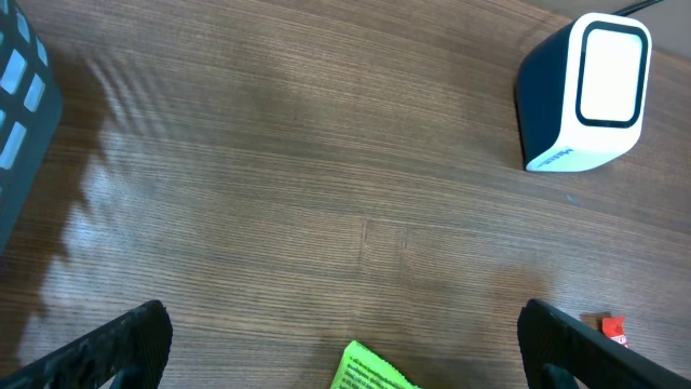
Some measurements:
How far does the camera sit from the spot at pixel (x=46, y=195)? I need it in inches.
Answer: 9.5 in
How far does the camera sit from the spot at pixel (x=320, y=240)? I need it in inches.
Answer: 11.1 in
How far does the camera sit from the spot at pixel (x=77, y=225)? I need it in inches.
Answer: 9.5 in
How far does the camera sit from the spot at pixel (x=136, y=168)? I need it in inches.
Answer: 10.2 in
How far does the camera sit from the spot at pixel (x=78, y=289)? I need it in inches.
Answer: 9.2 in
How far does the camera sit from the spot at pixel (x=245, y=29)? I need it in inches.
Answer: 12.1 in
